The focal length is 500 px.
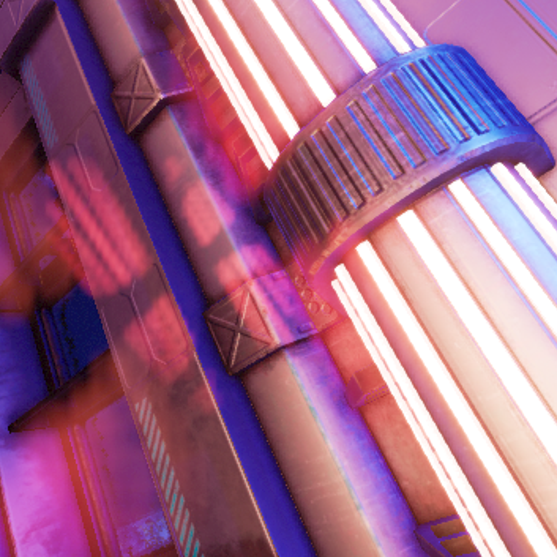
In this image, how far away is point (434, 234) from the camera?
5.27 feet

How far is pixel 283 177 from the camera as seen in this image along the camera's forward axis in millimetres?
1827

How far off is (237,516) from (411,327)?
5.02 ft

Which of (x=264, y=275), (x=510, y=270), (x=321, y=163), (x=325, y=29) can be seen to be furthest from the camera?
(x=264, y=275)

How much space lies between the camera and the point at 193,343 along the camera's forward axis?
2772 mm

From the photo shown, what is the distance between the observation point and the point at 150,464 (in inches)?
114

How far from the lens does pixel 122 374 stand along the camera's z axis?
3053 millimetres

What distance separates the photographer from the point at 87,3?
3914 mm

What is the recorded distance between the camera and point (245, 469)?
2564 mm

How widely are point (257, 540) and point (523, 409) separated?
1575mm

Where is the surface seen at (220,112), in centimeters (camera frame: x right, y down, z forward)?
(-41, -111, 334)

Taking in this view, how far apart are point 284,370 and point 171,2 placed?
2.12 meters

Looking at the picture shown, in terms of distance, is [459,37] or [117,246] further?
[117,246]

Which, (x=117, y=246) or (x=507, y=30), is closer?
(x=507, y=30)

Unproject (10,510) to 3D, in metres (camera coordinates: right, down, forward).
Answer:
(-2.10, 1.82, 3.67)

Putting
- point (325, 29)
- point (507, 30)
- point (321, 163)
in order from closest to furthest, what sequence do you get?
point (321, 163) < point (325, 29) < point (507, 30)

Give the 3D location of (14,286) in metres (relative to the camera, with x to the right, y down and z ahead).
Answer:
(-2.35, 0.07, 4.15)

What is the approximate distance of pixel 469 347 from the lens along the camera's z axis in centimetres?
155

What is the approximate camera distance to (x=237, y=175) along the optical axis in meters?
3.23

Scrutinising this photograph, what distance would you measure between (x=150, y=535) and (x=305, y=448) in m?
1.91

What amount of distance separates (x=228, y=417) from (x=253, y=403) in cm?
25

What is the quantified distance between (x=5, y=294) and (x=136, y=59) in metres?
2.34

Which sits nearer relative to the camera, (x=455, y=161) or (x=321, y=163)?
(x=455, y=161)
